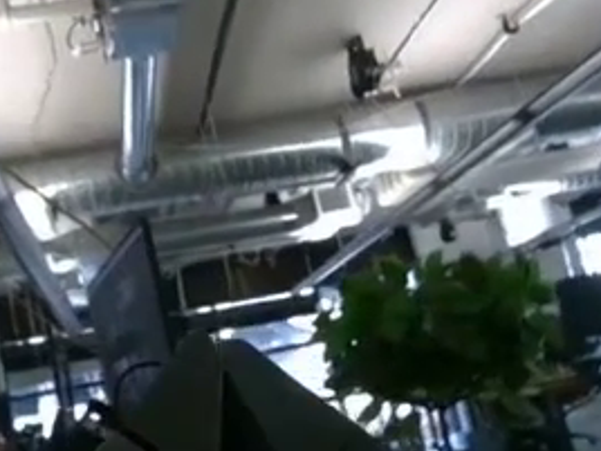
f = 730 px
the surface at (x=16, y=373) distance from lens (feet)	15
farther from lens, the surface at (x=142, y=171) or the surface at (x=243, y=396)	surface at (x=142, y=171)
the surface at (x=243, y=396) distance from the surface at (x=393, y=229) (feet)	17
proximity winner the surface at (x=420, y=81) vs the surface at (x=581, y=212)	surface at (x=420, y=81)
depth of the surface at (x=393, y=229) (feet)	17
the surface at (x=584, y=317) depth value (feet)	13
